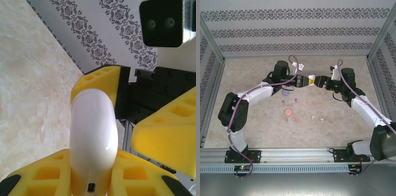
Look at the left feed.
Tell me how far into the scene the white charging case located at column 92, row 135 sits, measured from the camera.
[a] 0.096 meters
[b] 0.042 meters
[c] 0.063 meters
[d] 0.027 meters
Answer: c
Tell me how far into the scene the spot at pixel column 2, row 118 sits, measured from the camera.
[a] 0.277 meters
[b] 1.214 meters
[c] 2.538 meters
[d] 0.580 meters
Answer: a
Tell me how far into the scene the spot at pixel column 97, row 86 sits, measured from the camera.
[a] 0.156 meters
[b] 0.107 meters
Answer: a
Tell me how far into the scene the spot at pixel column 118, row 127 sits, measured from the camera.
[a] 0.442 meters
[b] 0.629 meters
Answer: b
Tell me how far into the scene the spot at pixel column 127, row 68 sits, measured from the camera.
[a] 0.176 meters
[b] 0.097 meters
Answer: a
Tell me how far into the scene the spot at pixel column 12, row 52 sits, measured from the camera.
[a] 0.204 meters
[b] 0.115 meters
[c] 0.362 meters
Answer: c
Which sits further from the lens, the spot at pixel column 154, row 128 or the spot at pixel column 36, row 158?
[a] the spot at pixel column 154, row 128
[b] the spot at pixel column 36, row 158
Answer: b
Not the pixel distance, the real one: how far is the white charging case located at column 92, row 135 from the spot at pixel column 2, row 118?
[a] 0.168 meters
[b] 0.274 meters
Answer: b
